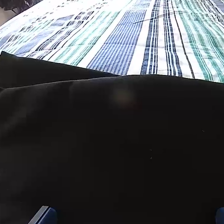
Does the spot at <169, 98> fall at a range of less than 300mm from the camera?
Yes
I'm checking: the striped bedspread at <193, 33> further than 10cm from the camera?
Yes
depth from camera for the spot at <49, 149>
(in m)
Maybe 0.133m.
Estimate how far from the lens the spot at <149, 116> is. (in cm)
The depth is 12.9cm.
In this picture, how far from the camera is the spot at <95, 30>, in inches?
It's roughly 14.6in from the lens.
